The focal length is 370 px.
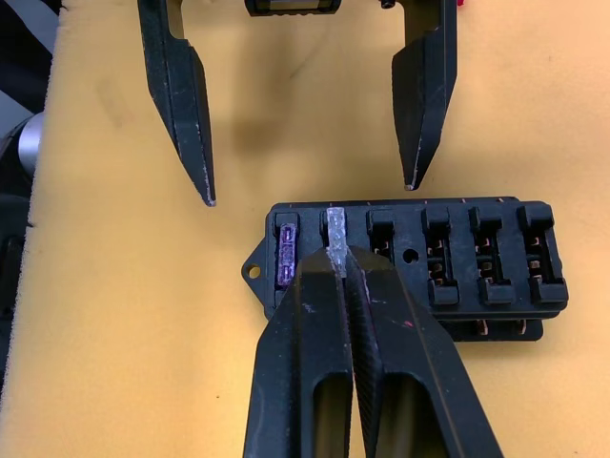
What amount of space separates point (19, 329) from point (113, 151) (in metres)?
0.080

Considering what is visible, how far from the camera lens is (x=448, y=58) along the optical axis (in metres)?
0.119

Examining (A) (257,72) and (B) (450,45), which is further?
(A) (257,72)

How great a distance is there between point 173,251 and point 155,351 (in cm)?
3.7

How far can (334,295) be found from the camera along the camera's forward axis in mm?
72

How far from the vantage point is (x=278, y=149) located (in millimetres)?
157

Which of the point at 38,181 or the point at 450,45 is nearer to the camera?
the point at 450,45

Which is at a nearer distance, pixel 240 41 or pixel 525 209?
pixel 525 209

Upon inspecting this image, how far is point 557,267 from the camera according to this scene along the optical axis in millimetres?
108

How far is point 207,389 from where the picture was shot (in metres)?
0.131

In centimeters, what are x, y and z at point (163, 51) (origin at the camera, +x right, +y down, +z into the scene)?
(-4.5, -5.7, 11.9)

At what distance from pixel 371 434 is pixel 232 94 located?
0.147 metres

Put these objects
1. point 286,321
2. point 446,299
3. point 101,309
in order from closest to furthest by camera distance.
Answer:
1. point 286,321
2. point 446,299
3. point 101,309

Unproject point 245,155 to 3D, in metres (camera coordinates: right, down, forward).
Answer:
(-0.025, -0.031, 0.157)

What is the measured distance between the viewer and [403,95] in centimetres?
13.0

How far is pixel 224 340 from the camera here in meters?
0.135

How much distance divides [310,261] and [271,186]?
7.0cm

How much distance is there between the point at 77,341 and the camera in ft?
0.457

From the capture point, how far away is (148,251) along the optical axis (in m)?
0.147

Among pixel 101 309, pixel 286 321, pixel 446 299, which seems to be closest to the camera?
pixel 286 321

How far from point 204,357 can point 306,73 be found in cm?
12.7

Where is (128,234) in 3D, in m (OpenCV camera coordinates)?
(-0.071, 0.002, 0.150)

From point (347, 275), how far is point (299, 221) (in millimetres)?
29
